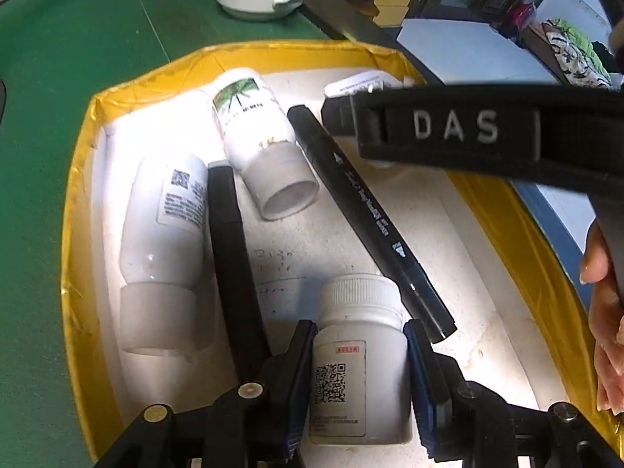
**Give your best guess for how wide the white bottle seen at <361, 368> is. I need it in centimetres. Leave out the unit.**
3.0

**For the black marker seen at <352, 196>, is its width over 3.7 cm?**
No

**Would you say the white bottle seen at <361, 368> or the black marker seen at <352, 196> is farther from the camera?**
black marker

